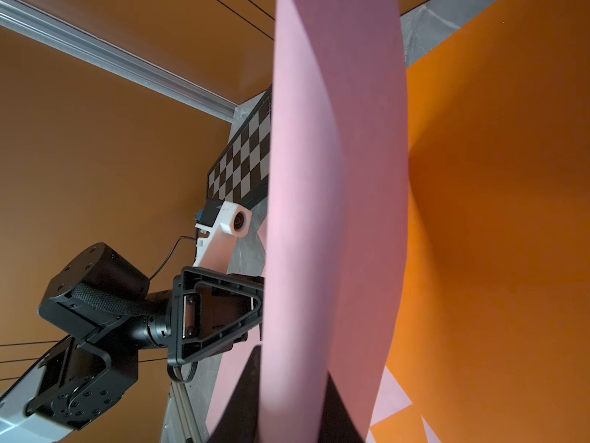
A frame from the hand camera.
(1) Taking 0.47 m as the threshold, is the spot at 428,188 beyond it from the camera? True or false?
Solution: false
